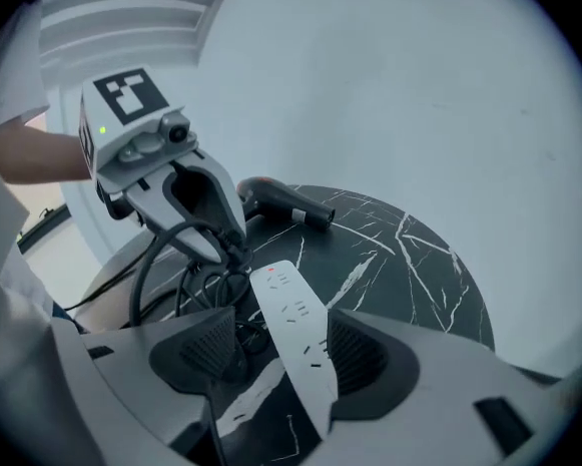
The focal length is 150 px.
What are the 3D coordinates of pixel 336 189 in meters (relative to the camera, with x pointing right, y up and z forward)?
(0.158, 0.150, 0.507)

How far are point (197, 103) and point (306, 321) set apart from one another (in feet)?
4.29

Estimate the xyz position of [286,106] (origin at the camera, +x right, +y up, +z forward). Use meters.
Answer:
(-0.010, 0.495, 0.490)

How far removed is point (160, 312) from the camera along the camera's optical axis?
0.15 m

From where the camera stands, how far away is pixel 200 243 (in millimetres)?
111

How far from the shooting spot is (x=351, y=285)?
0.18m

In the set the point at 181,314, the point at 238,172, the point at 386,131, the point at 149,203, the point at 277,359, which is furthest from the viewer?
the point at 238,172

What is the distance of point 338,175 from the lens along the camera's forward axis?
1.696 ft

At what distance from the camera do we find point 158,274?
0.20 meters

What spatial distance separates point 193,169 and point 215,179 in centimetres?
2.4

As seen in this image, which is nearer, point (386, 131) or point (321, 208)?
point (321, 208)

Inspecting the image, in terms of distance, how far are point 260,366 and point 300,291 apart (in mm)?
82

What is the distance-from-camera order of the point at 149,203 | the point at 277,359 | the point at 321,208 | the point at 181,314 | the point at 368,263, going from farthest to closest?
the point at 321,208 → the point at 368,263 → the point at 181,314 → the point at 277,359 → the point at 149,203

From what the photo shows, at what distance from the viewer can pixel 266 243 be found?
0.874 feet

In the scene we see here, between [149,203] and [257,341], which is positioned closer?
[149,203]

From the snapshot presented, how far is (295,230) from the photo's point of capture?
11.68 inches

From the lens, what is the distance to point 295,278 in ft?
0.54

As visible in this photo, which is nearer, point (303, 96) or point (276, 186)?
point (276, 186)

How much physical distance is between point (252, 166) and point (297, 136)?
30.3 cm

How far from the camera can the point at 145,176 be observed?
0.295ft

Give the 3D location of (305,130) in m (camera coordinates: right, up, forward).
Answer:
(0.056, 0.383, 0.503)

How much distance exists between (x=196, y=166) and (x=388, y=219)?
373mm

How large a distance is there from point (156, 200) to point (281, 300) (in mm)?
141
